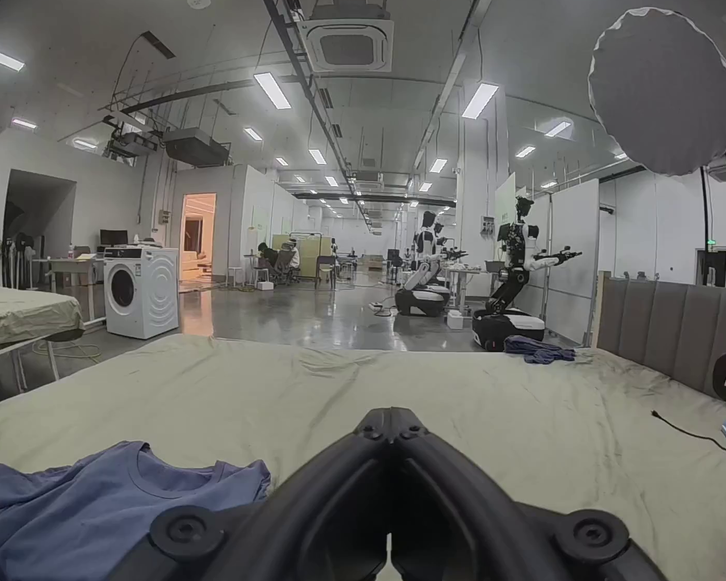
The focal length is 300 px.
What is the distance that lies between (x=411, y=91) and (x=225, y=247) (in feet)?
19.290

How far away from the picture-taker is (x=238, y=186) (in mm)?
6645

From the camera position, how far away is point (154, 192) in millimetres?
6061

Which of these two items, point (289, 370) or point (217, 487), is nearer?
point (217, 487)

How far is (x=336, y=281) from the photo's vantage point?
7233 mm

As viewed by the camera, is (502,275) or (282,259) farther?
(282,259)

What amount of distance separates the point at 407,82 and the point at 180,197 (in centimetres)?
642.7

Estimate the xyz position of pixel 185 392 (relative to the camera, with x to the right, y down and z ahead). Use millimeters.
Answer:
(-457, 260, 648)

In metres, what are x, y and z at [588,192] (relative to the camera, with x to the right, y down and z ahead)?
(2.298, -1.014, 2.321)

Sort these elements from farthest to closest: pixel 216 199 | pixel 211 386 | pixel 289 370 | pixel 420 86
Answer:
pixel 216 199
pixel 420 86
pixel 289 370
pixel 211 386

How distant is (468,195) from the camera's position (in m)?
6.005

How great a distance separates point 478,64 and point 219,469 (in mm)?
6860

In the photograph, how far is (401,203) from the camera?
7.582 meters

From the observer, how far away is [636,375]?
0.714m

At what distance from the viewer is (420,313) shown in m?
4.273

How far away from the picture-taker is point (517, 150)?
22.596ft

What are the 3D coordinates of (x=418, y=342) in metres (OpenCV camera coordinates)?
(0.564, 0.537, 2.965)

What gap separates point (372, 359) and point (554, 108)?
26.716 ft

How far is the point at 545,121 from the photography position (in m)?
5.898

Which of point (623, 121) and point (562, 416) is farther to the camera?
point (623, 121)

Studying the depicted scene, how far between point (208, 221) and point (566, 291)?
7695mm

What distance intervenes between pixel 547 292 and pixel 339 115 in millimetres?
6848

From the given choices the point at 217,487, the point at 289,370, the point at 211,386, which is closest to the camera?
the point at 217,487
